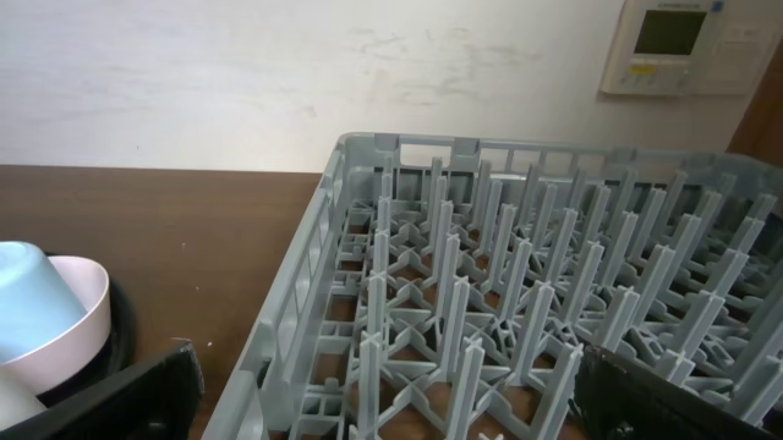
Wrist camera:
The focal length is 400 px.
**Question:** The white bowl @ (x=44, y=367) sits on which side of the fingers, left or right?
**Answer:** left

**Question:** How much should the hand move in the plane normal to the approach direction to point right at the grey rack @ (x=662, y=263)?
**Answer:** 21.9 cm right and 9.3 cm down

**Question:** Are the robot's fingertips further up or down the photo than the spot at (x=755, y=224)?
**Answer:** down

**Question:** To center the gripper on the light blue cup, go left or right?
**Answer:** left

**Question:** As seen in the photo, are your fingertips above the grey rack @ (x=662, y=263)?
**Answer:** no

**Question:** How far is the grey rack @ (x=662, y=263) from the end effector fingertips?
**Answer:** 31.3 cm

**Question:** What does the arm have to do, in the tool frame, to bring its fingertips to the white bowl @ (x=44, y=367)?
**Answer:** 22.7 cm left, 12.6 cm down and 12.2 cm forward

